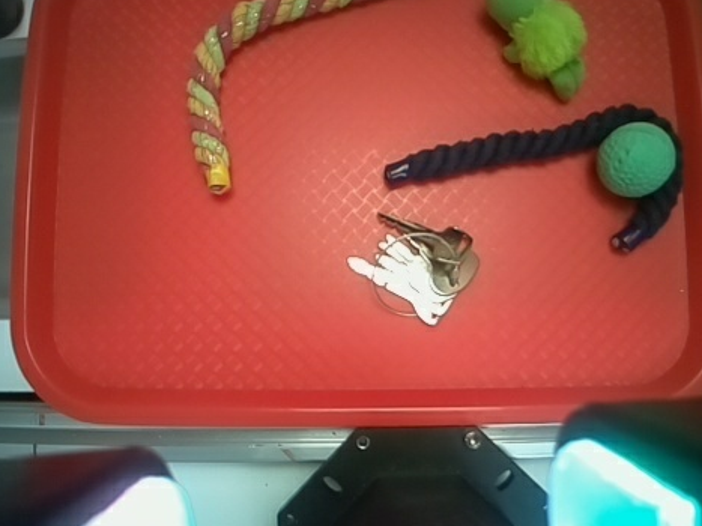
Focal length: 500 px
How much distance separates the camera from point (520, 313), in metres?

Roughly 0.275 m

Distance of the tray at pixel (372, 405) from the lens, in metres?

Roughly 0.261 m

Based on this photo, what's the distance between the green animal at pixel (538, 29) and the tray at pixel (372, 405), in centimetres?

Roughly 22.0 cm

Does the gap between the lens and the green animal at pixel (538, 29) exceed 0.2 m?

Yes

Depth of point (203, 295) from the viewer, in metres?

Roughly 0.282 m

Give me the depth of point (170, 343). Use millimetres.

Roughly 279 mm

